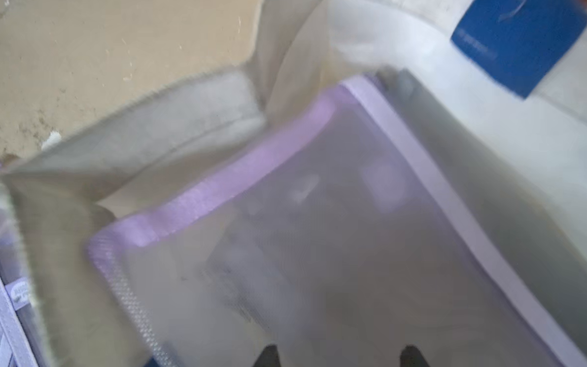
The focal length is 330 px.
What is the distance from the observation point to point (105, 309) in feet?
0.336

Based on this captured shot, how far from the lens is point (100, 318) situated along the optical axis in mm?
100

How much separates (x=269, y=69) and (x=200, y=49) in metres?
0.280

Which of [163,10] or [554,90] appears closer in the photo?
[554,90]

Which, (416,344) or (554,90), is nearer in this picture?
(554,90)

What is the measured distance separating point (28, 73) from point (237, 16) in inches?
8.48

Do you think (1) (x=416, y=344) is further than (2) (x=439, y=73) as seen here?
Yes

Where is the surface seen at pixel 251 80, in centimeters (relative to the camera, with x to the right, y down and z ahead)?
(-1.3, -3.1, 10.9)

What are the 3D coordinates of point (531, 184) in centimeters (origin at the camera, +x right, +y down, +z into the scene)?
(12.0, 0.1, 15.2)

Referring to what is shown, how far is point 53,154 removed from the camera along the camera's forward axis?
0.097 m

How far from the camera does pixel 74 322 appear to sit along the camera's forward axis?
0.308 feet

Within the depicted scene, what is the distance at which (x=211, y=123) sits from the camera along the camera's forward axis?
0.119 m

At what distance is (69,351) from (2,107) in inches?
14.80

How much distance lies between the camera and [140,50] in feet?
1.229

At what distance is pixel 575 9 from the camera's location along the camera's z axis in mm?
99

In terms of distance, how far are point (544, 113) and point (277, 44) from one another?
0.370 feet

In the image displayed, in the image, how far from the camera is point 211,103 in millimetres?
110
